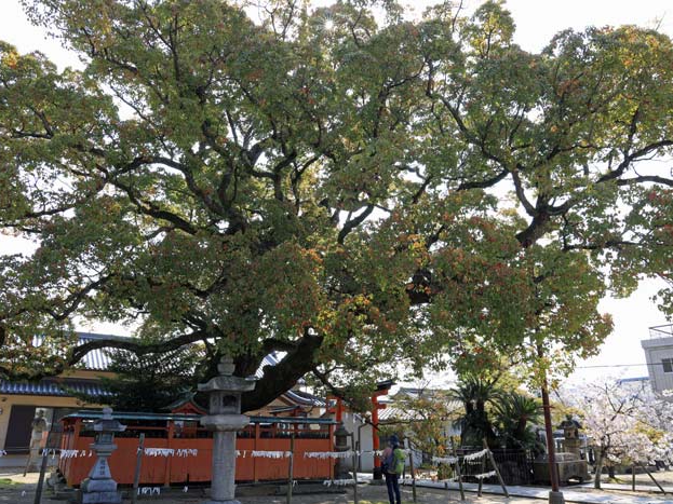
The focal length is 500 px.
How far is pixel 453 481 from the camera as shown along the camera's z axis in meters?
19.2

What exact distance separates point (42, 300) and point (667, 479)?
2473cm

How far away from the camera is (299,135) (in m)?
12.6

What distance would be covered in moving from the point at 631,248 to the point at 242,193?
9.40 metres

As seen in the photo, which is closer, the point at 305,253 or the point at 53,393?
the point at 305,253

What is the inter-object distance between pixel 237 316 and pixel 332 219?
472 centimetres

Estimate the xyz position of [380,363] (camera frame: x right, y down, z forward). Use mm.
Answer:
(1376, 3466, 15660)

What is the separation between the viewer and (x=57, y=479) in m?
14.2

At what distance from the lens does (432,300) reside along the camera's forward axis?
35.0 feet

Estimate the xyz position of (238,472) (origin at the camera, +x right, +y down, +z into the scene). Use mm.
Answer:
(-2887, 6467, 14656)

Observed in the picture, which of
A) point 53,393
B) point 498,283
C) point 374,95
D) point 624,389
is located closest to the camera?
point 498,283

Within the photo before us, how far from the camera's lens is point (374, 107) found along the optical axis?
12.0 metres

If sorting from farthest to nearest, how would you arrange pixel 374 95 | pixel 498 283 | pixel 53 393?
pixel 53 393 → pixel 374 95 → pixel 498 283

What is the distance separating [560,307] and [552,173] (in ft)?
11.6

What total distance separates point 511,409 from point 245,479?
451 inches

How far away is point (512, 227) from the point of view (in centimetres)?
1360

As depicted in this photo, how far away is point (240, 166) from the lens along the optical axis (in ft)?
43.8

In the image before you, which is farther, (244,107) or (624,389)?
(624,389)

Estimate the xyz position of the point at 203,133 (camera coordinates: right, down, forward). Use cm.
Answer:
(-332, -296, 1244)

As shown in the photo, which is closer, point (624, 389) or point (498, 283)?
point (498, 283)

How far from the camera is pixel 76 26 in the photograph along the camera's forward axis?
445 inches

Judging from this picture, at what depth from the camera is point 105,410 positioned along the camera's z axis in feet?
37.0

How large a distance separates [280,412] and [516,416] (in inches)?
381
